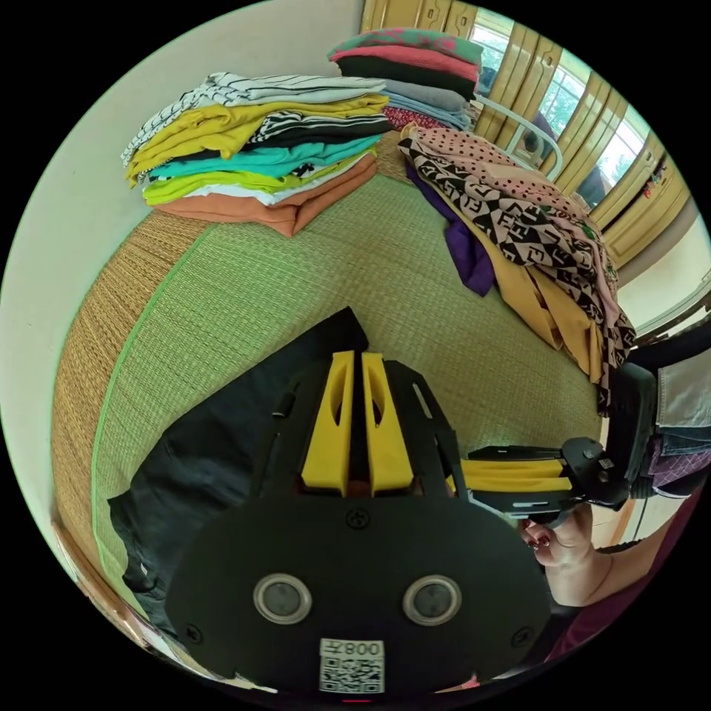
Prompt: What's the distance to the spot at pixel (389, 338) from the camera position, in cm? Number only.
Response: 25.6

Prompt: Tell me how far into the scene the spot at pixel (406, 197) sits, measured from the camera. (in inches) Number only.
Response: 13.3

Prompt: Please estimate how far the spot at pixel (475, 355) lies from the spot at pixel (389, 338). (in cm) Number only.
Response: 12.4

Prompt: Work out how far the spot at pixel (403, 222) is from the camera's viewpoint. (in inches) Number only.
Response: 12.3

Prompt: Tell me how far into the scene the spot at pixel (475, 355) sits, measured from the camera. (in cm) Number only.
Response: 26.1

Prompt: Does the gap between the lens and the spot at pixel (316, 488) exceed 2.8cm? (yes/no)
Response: yes

